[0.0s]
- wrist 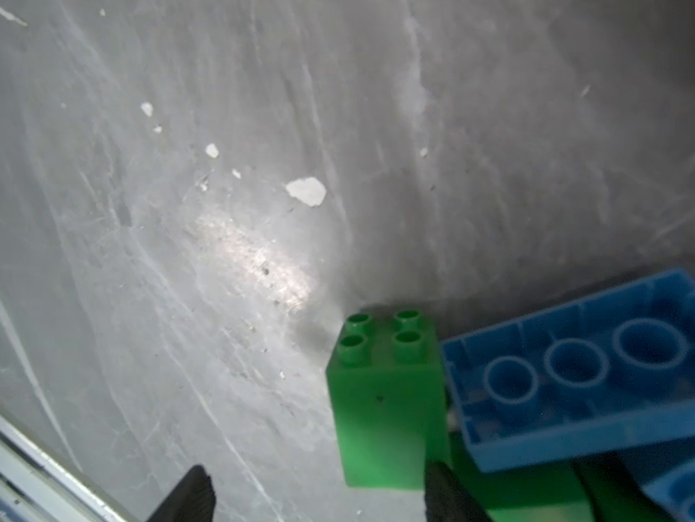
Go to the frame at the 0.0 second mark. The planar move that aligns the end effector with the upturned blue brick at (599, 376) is 7.1 centimetres to the right and 3.1 centimetres up.
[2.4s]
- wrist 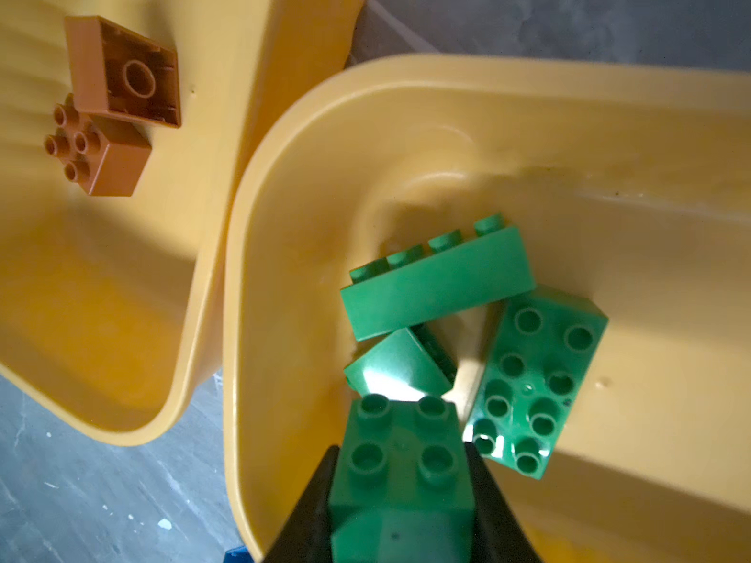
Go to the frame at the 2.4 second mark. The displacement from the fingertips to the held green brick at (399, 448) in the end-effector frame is 0.3 centimetres to the right, 1.5 centimetres up and 0.7 centimetres back.
